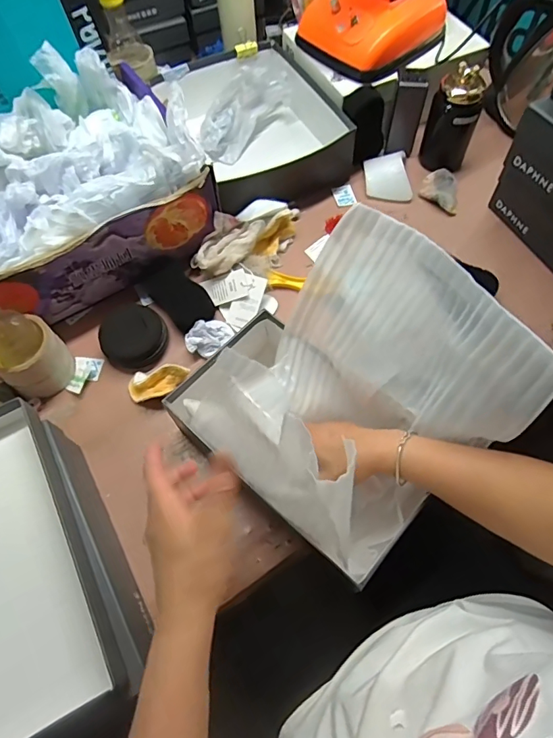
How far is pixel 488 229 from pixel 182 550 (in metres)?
0.69

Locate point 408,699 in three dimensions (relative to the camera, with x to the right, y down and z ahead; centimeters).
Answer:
(10.1, 25.3, 35.3)

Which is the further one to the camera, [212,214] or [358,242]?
[212,214]

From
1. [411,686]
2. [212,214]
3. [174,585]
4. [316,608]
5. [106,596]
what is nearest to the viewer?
[174,585]

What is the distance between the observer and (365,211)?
468mm

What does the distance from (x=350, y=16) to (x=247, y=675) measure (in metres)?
0.91

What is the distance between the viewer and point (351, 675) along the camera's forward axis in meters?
0.43

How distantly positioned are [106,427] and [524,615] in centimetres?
51.7

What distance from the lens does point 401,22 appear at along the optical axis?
2.398 feet

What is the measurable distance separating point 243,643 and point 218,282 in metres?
0.47

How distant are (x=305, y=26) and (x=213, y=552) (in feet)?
2.73

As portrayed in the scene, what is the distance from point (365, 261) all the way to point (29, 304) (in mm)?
456

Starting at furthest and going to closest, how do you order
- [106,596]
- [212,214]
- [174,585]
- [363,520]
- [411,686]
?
[212,214]
[363,520]
[106,596]
[411,686]
[174,585]

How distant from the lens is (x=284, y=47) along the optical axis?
83.6 centimetres

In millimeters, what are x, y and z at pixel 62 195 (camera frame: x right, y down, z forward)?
(-291, -236, 626)

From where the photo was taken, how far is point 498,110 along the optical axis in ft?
2.71

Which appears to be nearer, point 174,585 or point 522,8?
point 174,585

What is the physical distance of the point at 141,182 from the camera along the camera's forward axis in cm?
58.5

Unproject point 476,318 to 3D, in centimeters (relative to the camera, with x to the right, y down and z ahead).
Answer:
(17.6, -4.4, 40.5)

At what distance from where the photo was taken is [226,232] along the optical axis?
0.71 metres

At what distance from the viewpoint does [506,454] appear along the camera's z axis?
1.350ft

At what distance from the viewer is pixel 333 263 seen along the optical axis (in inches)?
19.94

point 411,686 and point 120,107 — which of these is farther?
point 120,107
